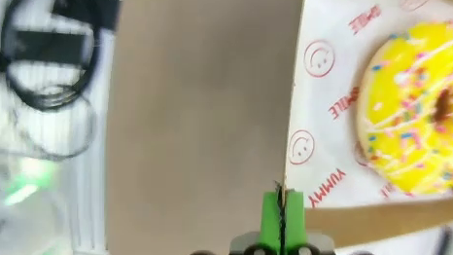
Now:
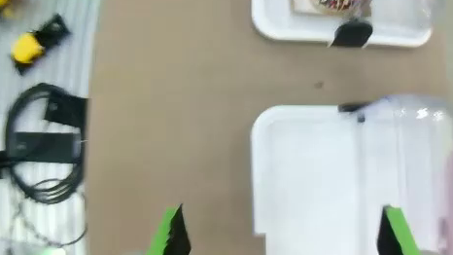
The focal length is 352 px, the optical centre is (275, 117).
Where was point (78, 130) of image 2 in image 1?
[90, 30]
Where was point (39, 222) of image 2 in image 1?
[37, 132]
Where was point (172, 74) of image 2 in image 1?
out of view
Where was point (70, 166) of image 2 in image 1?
[78, 73]
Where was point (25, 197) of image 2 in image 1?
[22, 104]
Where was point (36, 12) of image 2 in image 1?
out of view
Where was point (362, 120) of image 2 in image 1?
hidden
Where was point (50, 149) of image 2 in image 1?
[55, 49]
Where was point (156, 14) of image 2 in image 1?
out of view
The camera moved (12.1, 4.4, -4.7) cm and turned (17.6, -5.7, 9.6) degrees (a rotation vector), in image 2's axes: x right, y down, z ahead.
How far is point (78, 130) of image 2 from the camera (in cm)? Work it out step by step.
In image 1: (90, 30)
Lens distortion: too large to triangulate
Depth by eye ~ 60.4 cm
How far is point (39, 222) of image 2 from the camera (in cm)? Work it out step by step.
In image 1: (37, 132)
Lens distortion: too large to triangulate
Depth by eye ~ 57.2 cm
